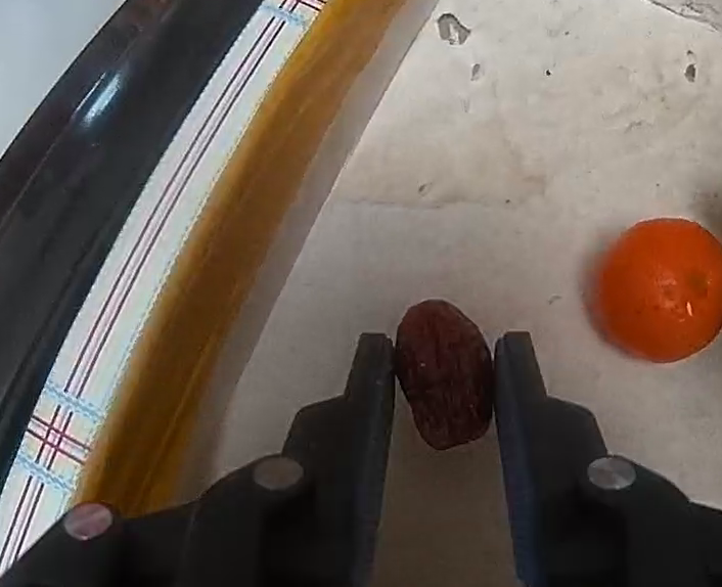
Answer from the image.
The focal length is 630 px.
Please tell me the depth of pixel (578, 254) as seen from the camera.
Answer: Approx. 16.1 centimeters.
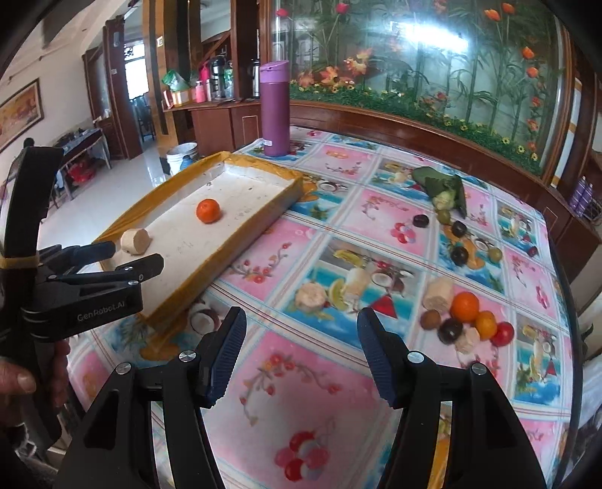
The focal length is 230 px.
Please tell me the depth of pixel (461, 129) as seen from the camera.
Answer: Approx. 86.8 centimeters.
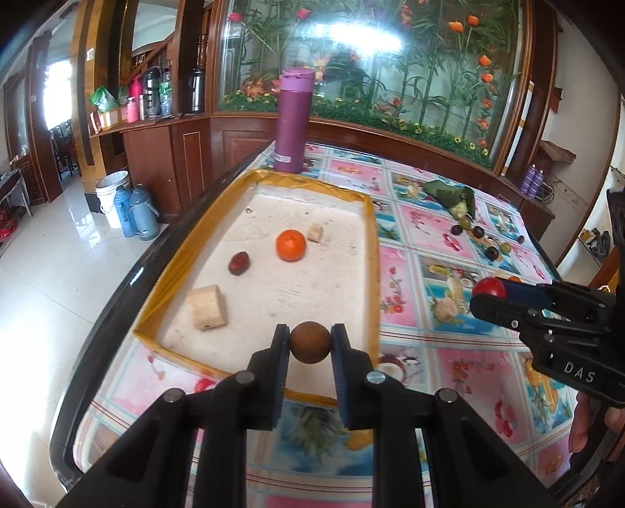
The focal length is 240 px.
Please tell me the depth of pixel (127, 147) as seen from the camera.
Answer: Approx. 106.9 centimeters.
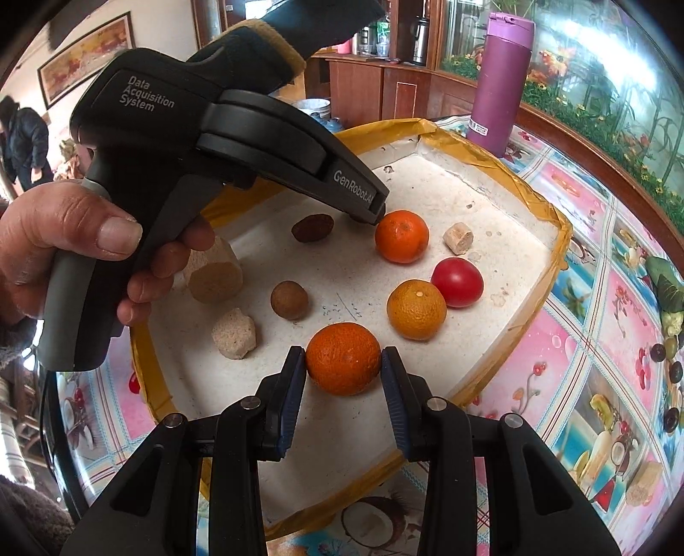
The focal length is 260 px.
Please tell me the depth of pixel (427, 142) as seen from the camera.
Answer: Approx. 22.8 centimeters.
